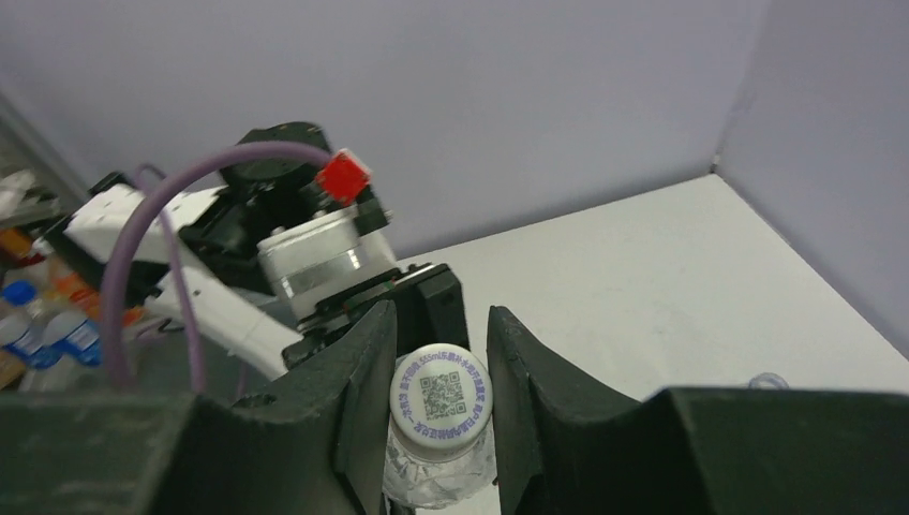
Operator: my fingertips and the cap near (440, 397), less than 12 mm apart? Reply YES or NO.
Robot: NO
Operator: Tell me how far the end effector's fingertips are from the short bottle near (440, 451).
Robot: About 4.3 cm straight-line.
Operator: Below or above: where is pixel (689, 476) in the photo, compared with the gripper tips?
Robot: Pixel (689, 476) appears below the gripper tips in the photo.
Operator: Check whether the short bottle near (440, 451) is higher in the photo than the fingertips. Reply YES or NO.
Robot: NO.
